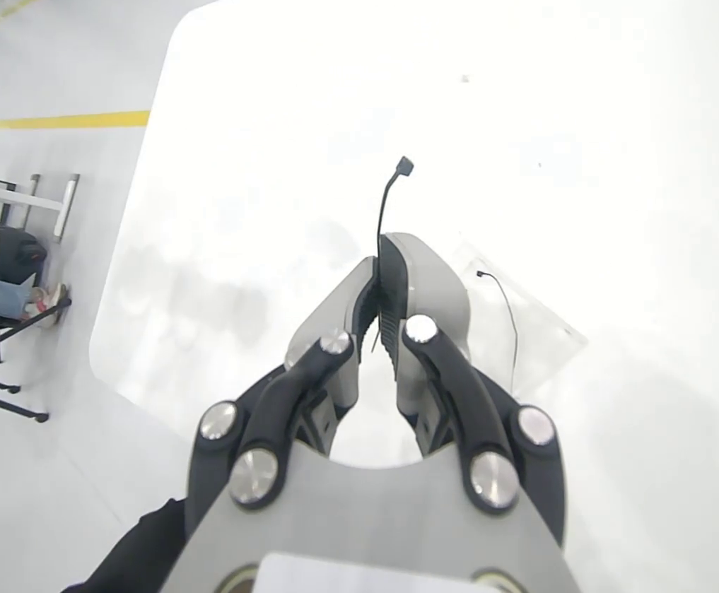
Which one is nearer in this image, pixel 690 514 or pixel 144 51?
pixel 690 514

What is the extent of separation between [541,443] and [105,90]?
3.101m

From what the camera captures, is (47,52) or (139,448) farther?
(47,52)

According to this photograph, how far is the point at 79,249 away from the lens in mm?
2080

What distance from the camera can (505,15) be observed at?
23.1 cm

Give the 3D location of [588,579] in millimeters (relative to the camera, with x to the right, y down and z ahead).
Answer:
(136, 164, 203)

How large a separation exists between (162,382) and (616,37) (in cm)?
56.7

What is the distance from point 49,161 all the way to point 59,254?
86.1 centimetres

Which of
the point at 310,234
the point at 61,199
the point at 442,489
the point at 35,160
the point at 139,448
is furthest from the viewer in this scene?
the point at 35,160

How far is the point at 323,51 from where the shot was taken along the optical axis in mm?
331

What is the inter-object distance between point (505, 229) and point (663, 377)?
128mm

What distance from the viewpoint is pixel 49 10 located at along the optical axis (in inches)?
109.35

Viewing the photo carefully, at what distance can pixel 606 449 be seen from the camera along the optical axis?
0.652 feet

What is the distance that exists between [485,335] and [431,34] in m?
0.280

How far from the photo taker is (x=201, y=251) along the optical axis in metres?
0.404

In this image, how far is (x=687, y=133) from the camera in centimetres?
17.6

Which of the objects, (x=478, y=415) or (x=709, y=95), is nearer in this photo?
(x=478, y=415)

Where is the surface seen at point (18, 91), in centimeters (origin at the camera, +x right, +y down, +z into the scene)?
(-322.6, -196.9, 292.6)

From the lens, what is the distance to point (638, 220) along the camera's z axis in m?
0.190

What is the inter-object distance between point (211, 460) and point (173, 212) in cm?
46.0

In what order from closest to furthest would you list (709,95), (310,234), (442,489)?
(442,489)
(709,95)
(310,234)

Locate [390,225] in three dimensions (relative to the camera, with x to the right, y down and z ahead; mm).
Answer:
(29, -67, 278)

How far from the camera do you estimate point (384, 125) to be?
0.286m
